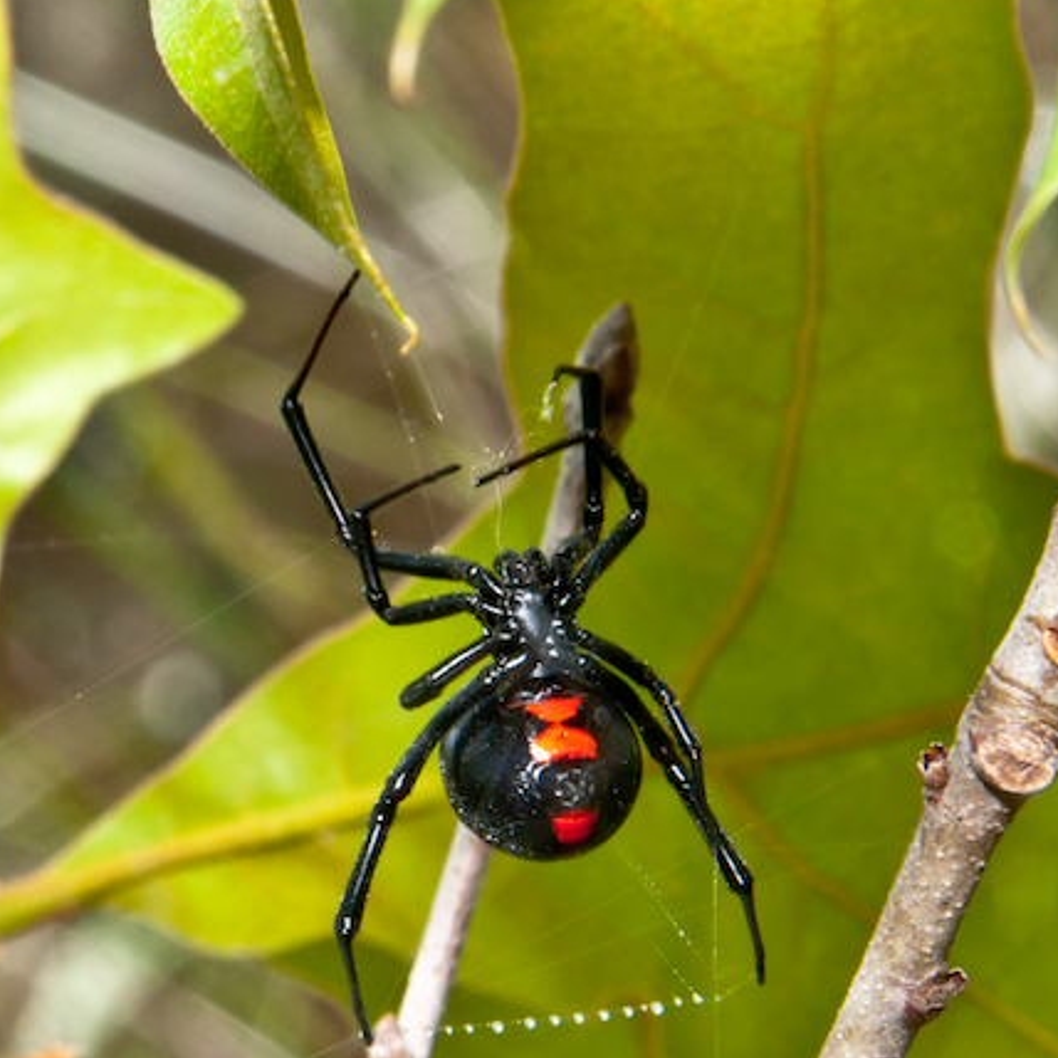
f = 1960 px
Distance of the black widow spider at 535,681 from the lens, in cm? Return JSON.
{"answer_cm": 6.9}

